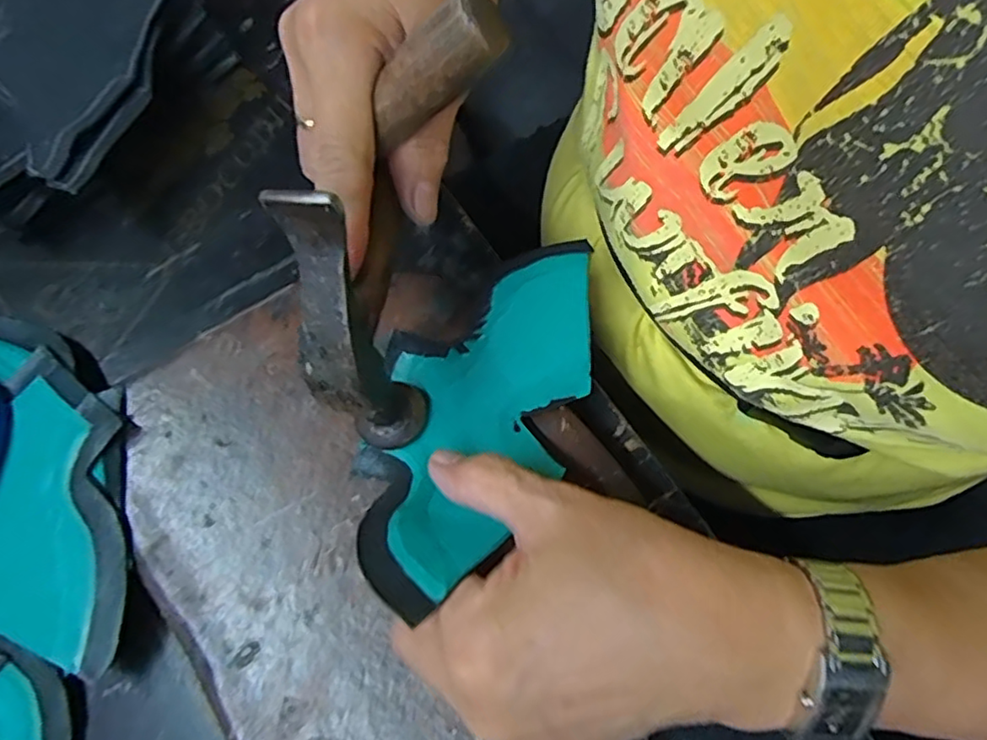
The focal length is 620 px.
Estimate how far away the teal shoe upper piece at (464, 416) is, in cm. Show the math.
Opposite edges: (518, 260), (415, 625)
True size ≈ 15.6 cm
Size in the image = √((518 − 415)² + (625 − 260)²) = 379 px
Distance = focal length × true size / size in the image = 620 × 15.6 / 379 = 25.5 cm
